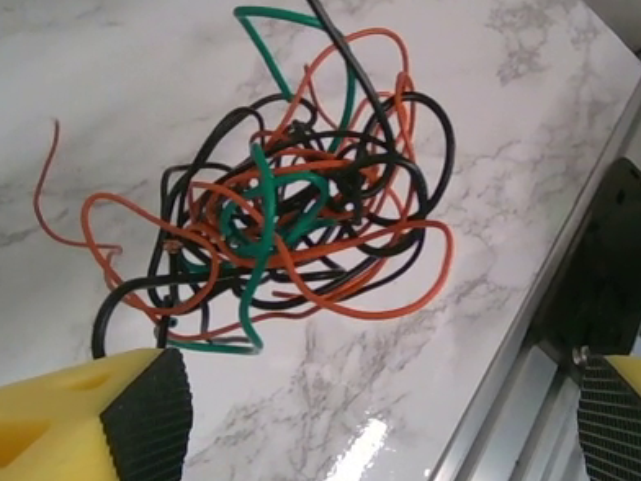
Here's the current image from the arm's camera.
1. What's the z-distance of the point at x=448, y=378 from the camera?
35.8 cm
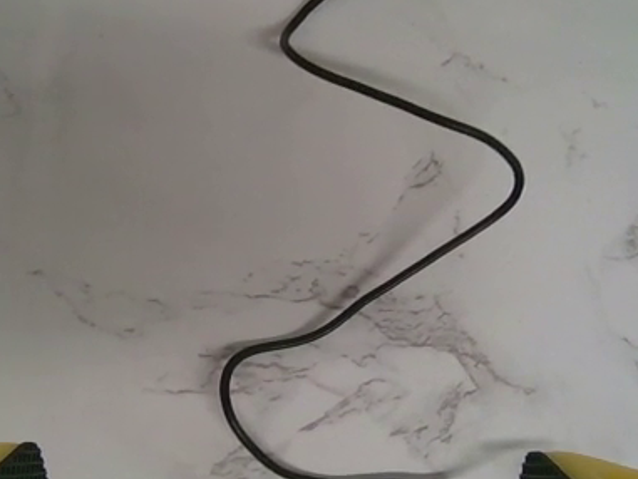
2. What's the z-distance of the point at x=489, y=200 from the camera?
21.1 cm
